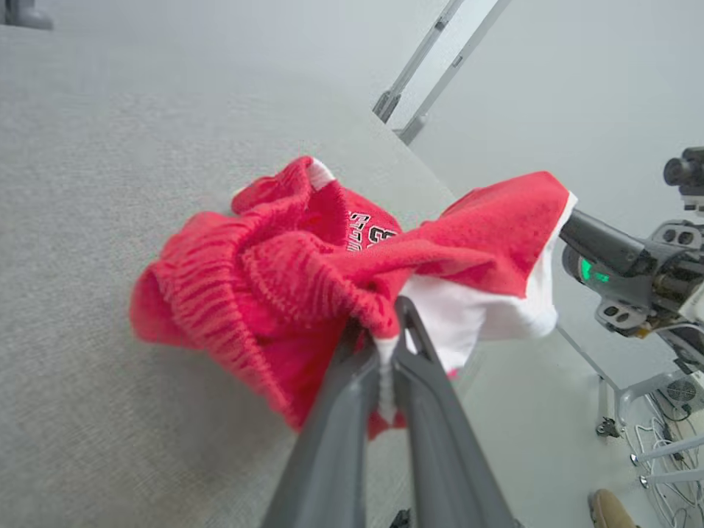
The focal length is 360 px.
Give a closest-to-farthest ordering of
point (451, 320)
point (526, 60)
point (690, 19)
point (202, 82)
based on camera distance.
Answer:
point (451, 320) → point (202, 82) → point (690, 19) → point (526, 60)

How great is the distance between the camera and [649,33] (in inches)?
31.87

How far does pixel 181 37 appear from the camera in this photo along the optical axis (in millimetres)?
697

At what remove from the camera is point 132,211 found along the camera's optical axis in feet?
0.788

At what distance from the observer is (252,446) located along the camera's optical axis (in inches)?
8.16

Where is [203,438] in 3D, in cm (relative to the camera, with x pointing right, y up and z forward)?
(-7.5, -8.9, 19.6)

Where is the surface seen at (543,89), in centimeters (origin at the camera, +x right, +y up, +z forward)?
(55.8, 51.3, 100.1)

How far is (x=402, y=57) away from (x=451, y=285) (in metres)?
1.280

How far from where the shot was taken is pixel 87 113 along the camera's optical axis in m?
0.268

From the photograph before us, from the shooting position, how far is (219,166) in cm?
30.6

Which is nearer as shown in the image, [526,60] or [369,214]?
[369,214]

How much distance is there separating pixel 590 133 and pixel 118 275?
116.5 centimetres

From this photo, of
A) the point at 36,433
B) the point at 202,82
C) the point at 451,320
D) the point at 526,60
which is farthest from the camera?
the point at 526,60

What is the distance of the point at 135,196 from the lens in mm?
247

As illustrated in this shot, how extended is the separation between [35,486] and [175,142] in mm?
233

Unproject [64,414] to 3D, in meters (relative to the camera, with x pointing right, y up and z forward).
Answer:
(-0.125, -0.066, 0.169)

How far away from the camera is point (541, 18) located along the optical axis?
37.25 inches

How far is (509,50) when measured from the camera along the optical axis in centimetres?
101.9

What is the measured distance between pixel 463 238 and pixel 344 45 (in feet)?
3.403

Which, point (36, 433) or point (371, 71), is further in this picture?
point (371, 71)

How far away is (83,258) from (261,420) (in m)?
0.131

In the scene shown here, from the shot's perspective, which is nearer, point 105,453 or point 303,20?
point 105,453
